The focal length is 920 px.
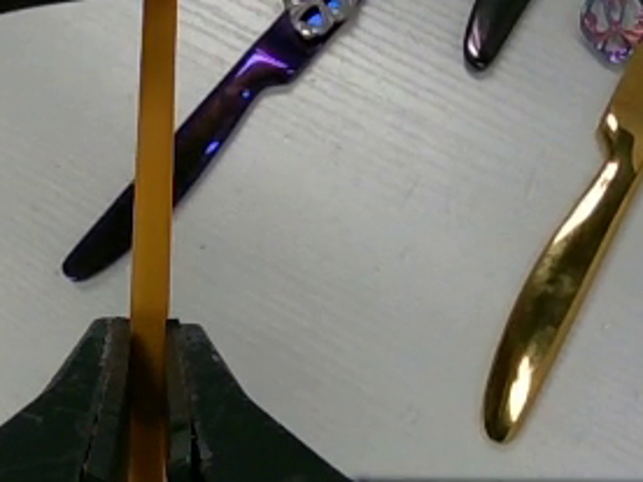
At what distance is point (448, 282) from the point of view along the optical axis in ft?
1.00

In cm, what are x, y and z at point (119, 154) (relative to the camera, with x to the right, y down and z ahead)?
(-7.1, -3.1, 31.9)

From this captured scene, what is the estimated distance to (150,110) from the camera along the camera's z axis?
14.6cm

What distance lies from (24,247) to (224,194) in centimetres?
7.5

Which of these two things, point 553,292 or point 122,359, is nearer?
point 122,359

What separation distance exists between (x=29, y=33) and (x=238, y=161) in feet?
0.31

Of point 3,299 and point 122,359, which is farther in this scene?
point 3,299

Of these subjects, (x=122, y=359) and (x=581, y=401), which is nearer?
(x=122, y=359)

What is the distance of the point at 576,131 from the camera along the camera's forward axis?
1.003ft

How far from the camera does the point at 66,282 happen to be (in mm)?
315

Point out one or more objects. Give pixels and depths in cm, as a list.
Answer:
- gold chopstick (157, 8): 14.7 cm

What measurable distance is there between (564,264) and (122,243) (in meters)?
0.14

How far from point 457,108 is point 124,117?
0.372 ft

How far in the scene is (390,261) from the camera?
1.004 feet

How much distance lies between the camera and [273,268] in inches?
12.18

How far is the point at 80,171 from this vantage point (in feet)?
1.05

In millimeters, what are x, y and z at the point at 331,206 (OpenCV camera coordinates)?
(3, -12, 310)

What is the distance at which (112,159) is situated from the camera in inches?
12.56
